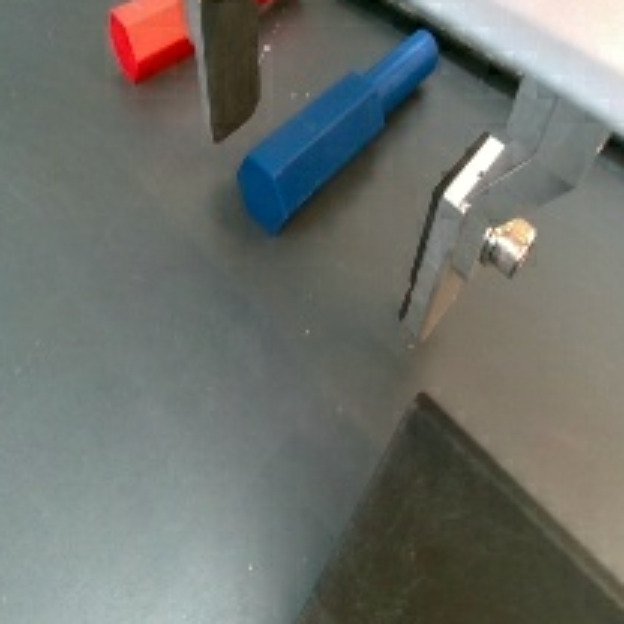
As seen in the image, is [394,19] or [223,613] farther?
[394,19]

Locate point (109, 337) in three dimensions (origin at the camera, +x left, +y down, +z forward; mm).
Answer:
(59, 6, 135)

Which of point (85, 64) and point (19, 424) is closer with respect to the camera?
point (19, 424)

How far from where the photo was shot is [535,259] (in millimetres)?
163

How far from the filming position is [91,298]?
0.461 feet

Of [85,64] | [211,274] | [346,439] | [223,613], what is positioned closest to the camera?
[223,613]

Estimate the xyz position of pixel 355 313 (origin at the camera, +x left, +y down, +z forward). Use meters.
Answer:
(-0.013, 0.000, 0.146)

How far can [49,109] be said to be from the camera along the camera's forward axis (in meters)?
0.181

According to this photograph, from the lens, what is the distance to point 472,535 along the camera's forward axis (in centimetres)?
8.6

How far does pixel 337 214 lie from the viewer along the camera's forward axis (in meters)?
0.166

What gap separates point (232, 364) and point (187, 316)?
0.019m

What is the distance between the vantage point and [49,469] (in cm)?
11.6

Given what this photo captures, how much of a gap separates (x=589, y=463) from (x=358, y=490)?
63mm

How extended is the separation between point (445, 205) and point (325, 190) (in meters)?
0.071

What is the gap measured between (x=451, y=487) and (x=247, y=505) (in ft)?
0.170

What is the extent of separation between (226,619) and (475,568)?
0.177 ft

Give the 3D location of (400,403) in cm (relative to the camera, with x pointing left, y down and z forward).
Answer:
(-2.5, 1.9, 13.3)

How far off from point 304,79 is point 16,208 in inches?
4.74

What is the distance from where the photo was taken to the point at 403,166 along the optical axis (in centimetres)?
18.1

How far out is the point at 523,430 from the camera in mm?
133

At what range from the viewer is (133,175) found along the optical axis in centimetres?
16.7

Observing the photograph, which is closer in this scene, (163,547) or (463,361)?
(163,547)

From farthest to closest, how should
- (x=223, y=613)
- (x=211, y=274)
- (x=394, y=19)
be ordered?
(x=394, y=19), (x=211, y=274), (x=223, y=613)
